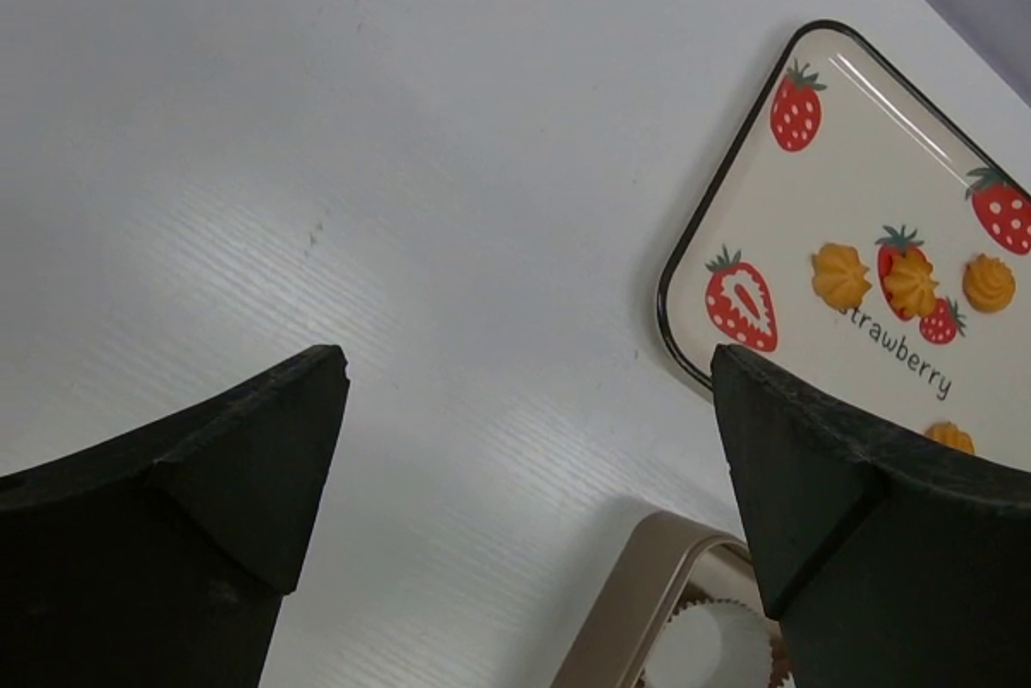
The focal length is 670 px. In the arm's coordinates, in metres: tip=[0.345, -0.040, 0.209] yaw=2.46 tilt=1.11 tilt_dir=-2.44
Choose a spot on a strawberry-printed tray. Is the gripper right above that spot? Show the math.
Strawberry-printed tray: pixel (844, 160)
Spot straight below the gripper: (399, 388)
Offset right in the image ≈ 0.283 m
Offset up in the image ≈ 0.152 m
Image right, in the arm's axes = (cos(yaw), sin(yaw)) = (cos(2.46), sin(2.46)) = (-0.777, 0.630)
Image up, in the arm's axes = (-sin(yaw), cos(yaw)) = (-0.630, -0.777)
Move = offset right * image right + offset up * image up = 0.283 * (-0.777, 0.630) + 0.152 * (-0.630, -0.777) = (-0.316, 0.060) m
New position = tip + move = (0.345, -0.040) + (-0.316, 0.060) = (0.029, 0.020) m
Distance to move = sqrt((-0.316)^2 + 0.060^2) = 0.322 m
Lined up (within 0.02 m)? 0.322 >= 0.02, so no
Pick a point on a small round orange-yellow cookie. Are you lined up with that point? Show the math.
Small round orange-yellow cookie: pixel (841, 283)
Spot straight below the gripper: (399, 388)
Offset right in the image ≈ 0.273 m
Offset up in the image ≈ 0.068 m
Image right, in the arm's axes = (cos(yaw), sin(yaw)) = (cos(2.46), sin(2.46)) = (-0.777, 0.630)
Image up, in the arm's axes = (-sin(yaw), cos(yaw)) = (-0.630, -0.777)
Move = offset right * image right + offset up * image up = 0.273 * (-0.777, 0.630) + 0.068 * (-0.630, -0.777) = (-0.255, 0.119) m
New position = tip + move = (0.345, -0.040) + (-0.255, 0.119) = (0.090, 0.079) m
Distance to move = sqrt((-0.255)^2 + 0.119^2) = 0.281 m
Lined up (within 0.02 m)? 0.281 >= 0.02, so no
